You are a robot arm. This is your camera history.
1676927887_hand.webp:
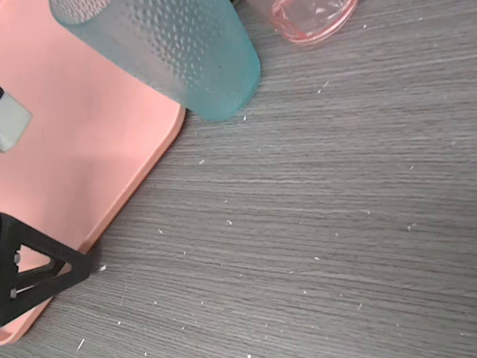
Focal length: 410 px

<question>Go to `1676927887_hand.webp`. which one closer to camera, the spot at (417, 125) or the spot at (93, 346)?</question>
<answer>the spot at (417, 125)</answer>
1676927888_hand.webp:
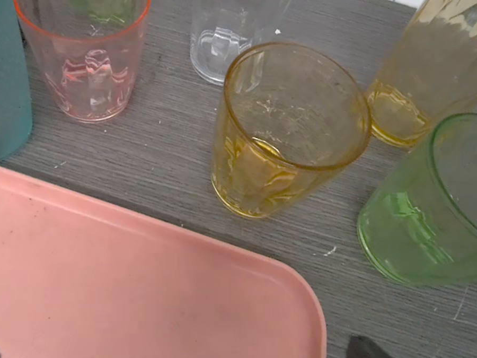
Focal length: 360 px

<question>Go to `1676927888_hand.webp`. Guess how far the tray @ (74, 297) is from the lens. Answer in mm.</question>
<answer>around 207mm</answer>
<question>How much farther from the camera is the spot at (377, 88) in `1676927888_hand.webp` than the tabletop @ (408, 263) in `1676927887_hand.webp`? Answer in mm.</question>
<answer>121mm</answer>
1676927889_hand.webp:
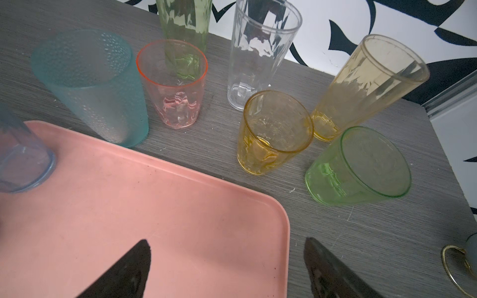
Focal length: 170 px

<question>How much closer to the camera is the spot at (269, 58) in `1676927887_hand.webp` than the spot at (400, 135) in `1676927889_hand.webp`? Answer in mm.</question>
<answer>50mm</answer>
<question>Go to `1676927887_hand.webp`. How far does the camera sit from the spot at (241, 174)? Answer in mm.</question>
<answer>around 279mm</answer>
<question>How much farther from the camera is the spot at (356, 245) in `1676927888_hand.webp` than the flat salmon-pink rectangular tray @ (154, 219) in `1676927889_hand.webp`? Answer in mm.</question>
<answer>78mm</answer>
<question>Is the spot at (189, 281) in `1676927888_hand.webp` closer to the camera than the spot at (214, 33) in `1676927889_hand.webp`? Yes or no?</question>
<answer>yes</answer>
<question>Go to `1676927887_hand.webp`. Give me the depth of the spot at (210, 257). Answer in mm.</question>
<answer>around 270mm</answer>
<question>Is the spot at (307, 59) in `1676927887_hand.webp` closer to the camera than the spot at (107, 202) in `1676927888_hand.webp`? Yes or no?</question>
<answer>no</answer>
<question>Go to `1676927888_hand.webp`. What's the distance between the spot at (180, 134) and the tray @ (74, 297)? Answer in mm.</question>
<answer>around 135mm</answer>
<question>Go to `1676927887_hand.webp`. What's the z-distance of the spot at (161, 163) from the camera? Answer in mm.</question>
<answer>around 326mm</answer>
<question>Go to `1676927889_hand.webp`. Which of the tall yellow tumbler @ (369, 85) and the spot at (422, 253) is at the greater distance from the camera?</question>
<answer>the spot at (422, 253)</answer>
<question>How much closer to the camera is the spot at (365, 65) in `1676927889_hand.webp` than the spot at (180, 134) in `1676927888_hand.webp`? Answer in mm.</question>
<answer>80mm</answer>
